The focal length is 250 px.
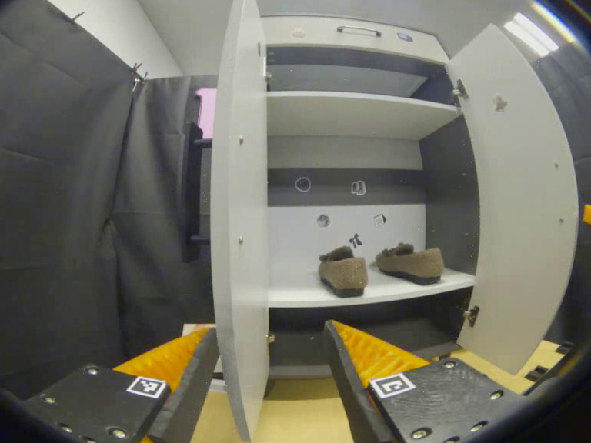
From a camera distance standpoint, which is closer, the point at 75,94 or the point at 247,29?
the point at 247,29

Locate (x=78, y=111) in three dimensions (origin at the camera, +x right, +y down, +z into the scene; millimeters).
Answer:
(-816, -469, 568)

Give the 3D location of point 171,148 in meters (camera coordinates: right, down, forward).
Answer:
(-0.532, -0.355, 0.921)

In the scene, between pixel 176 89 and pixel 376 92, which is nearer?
pixel 376 92

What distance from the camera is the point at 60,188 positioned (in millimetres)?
530

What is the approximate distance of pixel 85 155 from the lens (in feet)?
2.105

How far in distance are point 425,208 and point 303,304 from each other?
1.693 feet

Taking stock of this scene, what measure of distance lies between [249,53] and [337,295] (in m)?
0.470

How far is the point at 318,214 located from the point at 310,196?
0.204 feet

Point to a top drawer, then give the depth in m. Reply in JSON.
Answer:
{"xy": [357, 32], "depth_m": 0.439}

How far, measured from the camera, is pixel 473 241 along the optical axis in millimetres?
463

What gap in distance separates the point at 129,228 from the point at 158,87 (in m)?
0.851

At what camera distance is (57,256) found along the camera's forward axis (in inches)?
19.66

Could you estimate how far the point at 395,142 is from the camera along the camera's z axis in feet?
2.321

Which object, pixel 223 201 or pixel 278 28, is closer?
pixel 223 201

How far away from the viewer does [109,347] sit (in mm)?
624

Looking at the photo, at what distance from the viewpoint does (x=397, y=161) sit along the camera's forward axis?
70.6 centimetres

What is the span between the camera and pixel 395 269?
1.770 ft
